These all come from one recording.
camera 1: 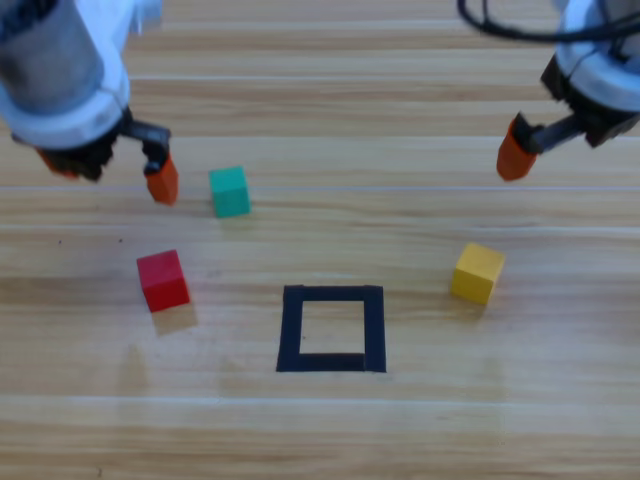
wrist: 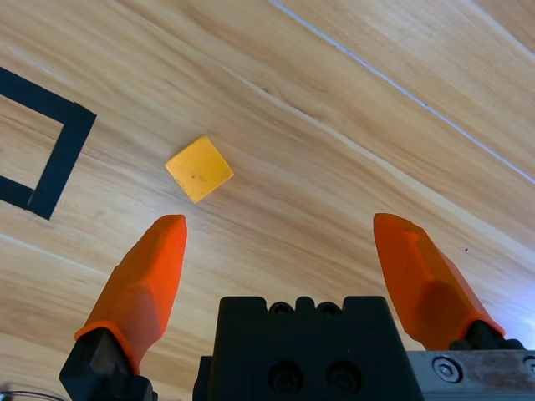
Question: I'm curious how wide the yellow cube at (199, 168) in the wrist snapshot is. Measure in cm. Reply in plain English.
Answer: A grasp on the yellow cube at (199, 168) in the wrist snapshot requires a jaw opening of about 4.5 centimeters.

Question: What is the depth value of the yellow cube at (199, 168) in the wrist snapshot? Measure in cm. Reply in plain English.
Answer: The z-distance from the camera to the yellow cube at (199, 168) in the wrist snapshot is 28.9 centimeters.

